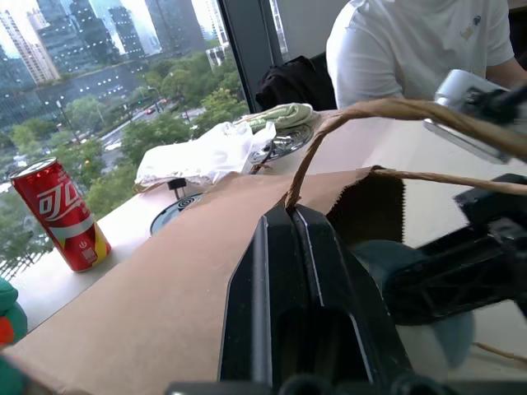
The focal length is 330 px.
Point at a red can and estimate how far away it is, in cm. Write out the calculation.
Position in the image: (46, 188)
Edge pixels: (29, 164), (98, 264)
Span in pixels = sqrt((98 - 29)^2 + (264 - 164)^2) = 121 px
Physical span ≈ 15.5 cm
Depth = focal length * physical span / span in pixels = 330 * 15.5 / 121 = 42.3 cm
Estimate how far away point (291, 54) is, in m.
1.082
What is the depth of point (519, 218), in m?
0.135
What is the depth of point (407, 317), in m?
0.161
